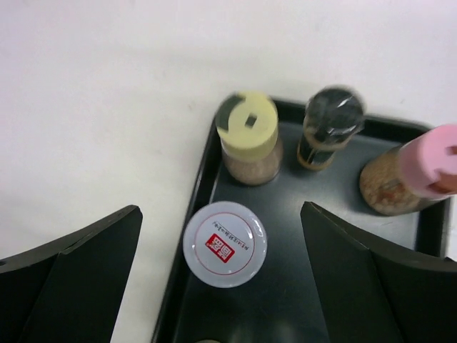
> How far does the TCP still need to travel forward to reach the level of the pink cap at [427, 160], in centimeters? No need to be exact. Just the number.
4
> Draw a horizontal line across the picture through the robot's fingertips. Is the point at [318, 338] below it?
Yes.
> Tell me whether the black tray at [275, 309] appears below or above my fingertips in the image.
Below.
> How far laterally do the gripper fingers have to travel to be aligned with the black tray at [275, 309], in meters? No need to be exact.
0.05 right
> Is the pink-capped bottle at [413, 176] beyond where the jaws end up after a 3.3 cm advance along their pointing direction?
Yes.
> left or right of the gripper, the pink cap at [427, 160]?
right
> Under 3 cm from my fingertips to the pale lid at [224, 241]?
No.
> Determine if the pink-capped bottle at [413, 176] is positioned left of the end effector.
No.
